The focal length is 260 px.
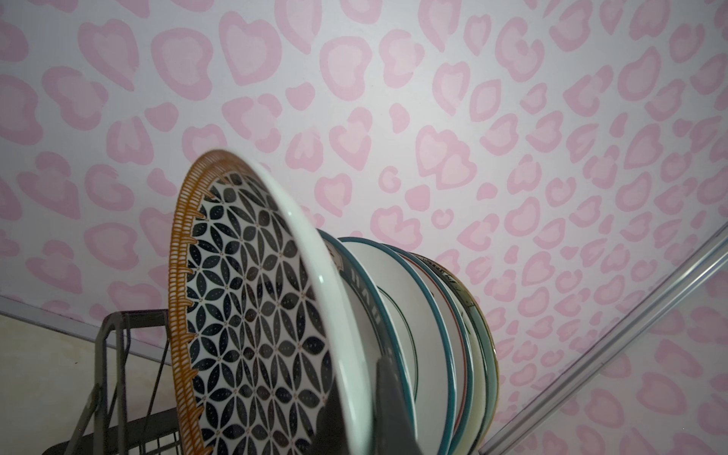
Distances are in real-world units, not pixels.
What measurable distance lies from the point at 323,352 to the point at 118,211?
0.403m

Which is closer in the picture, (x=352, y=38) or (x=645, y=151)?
(x=352, y=38)

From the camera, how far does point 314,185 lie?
1.273 feet

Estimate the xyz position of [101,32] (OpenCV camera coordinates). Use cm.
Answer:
(-29.2, -20.6, 28.6)

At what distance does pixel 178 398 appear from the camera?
0.606ft

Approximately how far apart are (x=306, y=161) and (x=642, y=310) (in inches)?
31.32

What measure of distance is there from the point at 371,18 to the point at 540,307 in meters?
0.600

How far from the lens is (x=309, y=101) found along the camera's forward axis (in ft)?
1.140

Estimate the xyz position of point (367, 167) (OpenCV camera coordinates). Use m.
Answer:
(0.011, -0.088, 0.393)

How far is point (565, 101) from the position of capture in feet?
1.327

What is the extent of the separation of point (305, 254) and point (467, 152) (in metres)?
0.404

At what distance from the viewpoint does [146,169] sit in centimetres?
34.3

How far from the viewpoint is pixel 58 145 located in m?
0.318

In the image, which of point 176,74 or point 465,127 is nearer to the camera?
point 176,74

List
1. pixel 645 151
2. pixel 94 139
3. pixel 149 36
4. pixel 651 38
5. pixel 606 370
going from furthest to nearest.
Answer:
pixel 606 370 > pixel 645 151 > pixel 651 38 > pixel 94 139 > pixel 149 36

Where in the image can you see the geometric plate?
[256,315]

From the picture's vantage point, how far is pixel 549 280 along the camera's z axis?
52.8 centimetres

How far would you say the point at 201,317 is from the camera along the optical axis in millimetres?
193
